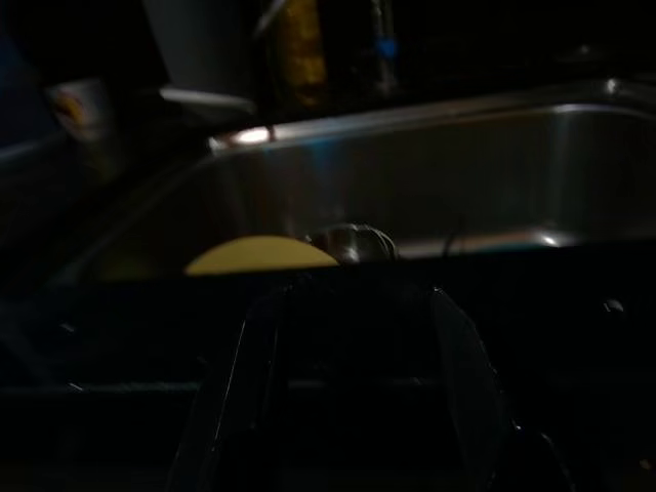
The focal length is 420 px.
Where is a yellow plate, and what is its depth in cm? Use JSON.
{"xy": [258, 253], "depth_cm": 43.9}
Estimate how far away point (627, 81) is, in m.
0.456
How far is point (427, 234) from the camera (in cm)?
56.2
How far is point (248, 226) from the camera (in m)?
0.533
